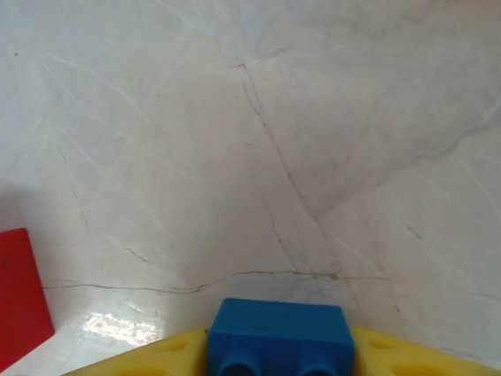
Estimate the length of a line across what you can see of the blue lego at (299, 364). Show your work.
Actual size ≈ 3.1 cm
Edges: (208, 361), (353, 366)
Size in pixels = √((353 − 208)² + (366 − 361)²) = 145 px
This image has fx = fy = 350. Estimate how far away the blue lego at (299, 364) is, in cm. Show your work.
Depth = focal length × actual size ÷ size in pixels = 350 × 3.1 ÷ 145 = 7.5 cm
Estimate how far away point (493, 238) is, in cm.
8.8
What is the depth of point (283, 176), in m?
0.09
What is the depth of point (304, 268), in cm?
9.1
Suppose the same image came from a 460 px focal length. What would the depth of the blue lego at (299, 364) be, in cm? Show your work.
Depth = focal length × actual size ÷ size in pixels = 460 × 3.1 ÷ 145 = 9.8 cm
